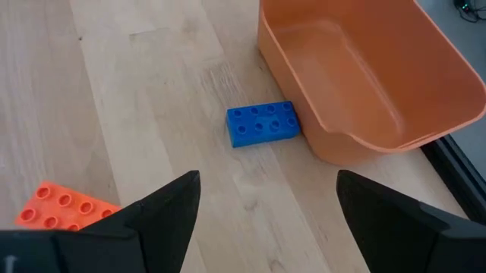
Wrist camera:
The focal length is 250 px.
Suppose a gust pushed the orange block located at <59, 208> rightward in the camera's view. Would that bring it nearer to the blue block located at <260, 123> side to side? yes
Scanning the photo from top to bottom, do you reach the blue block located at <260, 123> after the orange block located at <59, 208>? no
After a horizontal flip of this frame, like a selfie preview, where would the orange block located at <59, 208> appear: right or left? right
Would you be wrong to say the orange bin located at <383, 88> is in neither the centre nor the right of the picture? yes
